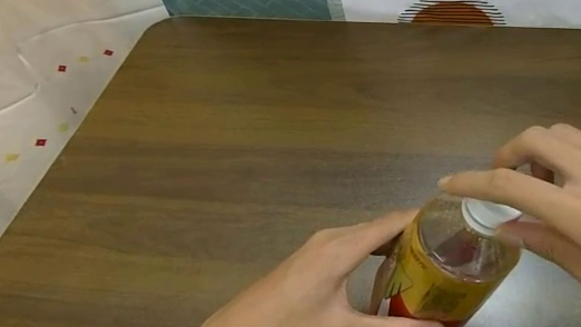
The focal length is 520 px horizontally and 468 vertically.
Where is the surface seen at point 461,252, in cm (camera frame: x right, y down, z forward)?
(9.3, 5.7, 29.3)

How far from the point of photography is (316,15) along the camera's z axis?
726mm

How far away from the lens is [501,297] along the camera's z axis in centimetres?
47.7

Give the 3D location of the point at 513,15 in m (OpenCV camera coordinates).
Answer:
(0.282, -0.210, 0.625)

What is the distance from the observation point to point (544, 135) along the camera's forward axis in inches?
9.35

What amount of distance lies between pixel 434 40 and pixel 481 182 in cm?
48.4

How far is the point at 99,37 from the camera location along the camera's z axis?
2.765 ft

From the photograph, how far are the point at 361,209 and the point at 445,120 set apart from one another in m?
0.148

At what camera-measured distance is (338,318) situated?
0.344 m

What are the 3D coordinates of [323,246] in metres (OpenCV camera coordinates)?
(0.021, 0.057, 0.354)

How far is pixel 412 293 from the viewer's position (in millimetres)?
330

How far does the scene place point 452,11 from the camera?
0.650 metres

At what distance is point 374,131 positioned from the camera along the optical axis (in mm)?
608

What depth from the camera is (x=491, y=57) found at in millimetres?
626

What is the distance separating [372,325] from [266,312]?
0.064m

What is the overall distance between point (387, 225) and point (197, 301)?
0.863 feet
